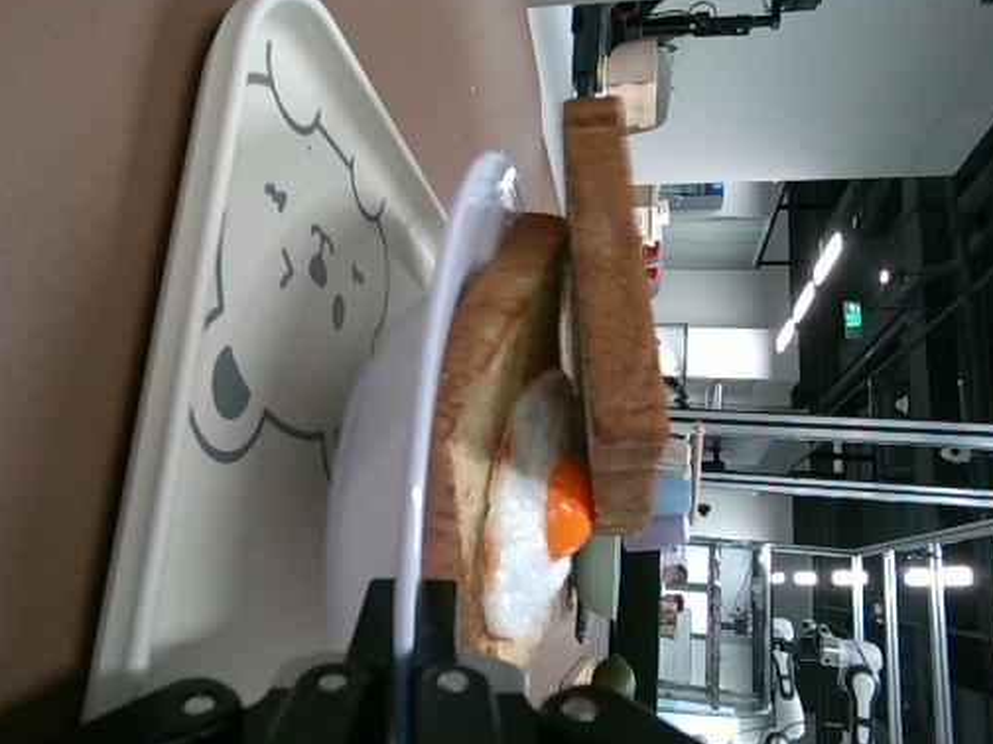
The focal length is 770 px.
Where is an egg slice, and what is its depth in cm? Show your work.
Pixel: (538, 522)
Edges: (521, 638), (560, 372)
Size in pixels = sqrt((560 - 521)**2 + (638 - 372)**2) = 269 px
True size ~ 7.4 cm
Depth = focal length * true size / size in pixels = 770 * 7.4 / 269 = 21.2 cm
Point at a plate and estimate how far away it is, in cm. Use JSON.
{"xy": [310, 217], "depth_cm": 21.0}
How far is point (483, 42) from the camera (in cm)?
40.9
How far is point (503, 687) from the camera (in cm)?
12.8
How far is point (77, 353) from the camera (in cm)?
13.1
